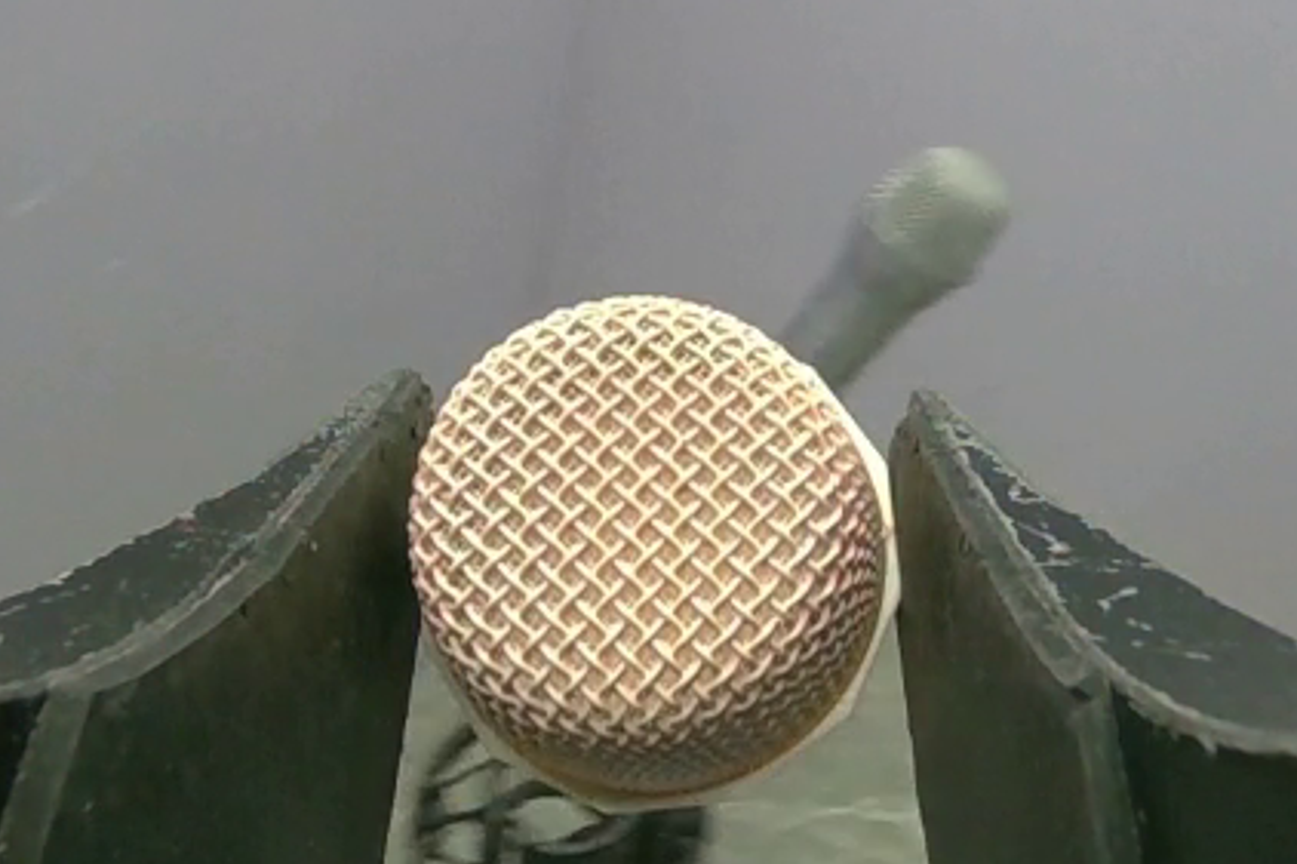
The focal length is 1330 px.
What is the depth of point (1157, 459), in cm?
84.7
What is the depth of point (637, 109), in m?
0.855
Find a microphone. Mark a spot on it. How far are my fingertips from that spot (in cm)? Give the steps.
Where the fingertips would meet: at (673, 407), depth ≈ 14.9 cm
Microphone: at (653, 496), depth ≈ 11.3 cm
Ahead = object depth - fingertip depth = 11.3 - 14.9 = -3.6 cm
Right of the fingertips ≈ 0.0 cm
Down from the fingertips ≈ 0.3 cm
Distance = sqrt(ahead^2 + right^2 + down^2) = sqrt((-3.6)^2 + 0.0^2 + 0.3^2) = 3.6 cm
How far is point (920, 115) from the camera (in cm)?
79.9
